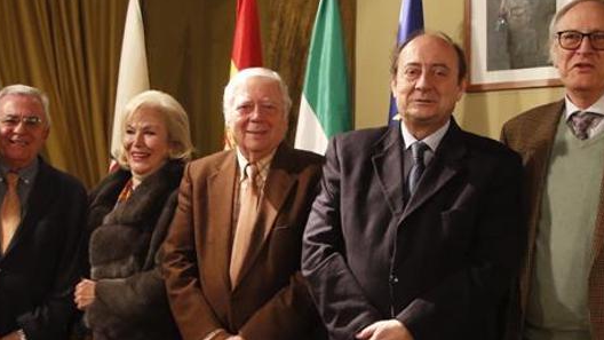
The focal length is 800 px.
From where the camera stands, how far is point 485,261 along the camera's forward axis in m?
1.86

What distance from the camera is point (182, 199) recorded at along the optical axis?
88.2 inches

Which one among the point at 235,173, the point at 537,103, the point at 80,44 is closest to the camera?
the point at 235,173

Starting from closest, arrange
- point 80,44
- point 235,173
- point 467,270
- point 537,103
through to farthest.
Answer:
1. point 467,270
2. point 235,173
3. point 537,103
4. point 80,44

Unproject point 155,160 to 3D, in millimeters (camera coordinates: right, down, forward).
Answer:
(-451, -28, 2436)

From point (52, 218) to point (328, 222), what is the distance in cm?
97

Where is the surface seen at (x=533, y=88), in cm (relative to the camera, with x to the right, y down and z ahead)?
(89, -31, 311)

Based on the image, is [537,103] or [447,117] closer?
[447,117]

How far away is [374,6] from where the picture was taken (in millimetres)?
3558

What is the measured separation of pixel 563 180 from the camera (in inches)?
75.9

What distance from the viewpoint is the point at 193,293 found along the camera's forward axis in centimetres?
209

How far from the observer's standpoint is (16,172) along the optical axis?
98.5 inches

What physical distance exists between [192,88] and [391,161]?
8.40ft

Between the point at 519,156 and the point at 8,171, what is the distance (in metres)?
1.56

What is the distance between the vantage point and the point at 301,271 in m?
2.02

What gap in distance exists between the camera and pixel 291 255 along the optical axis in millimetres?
2075

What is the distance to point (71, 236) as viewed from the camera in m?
2.48

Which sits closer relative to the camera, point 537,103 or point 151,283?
point 151,283

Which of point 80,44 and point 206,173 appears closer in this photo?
point 206,173

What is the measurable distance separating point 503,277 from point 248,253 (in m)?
0.64

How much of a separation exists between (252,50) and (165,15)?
962mm

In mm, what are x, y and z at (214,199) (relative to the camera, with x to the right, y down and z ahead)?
(-239, 81, 2166)

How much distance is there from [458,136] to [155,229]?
3.04ft
